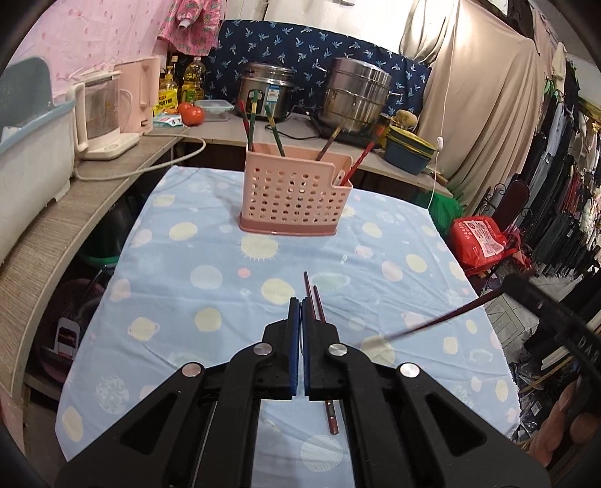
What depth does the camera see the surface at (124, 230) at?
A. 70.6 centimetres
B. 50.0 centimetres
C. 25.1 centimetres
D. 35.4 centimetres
B
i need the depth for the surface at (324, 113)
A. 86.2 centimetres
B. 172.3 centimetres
A
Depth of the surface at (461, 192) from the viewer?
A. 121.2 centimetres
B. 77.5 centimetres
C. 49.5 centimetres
A
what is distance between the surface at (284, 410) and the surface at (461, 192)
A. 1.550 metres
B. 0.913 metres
A
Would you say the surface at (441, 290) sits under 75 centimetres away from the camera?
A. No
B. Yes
B
